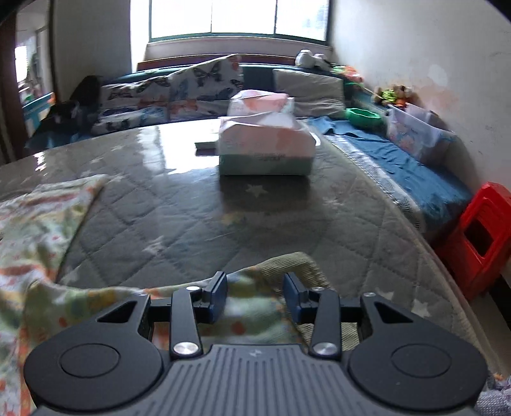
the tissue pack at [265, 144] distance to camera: 264 mm
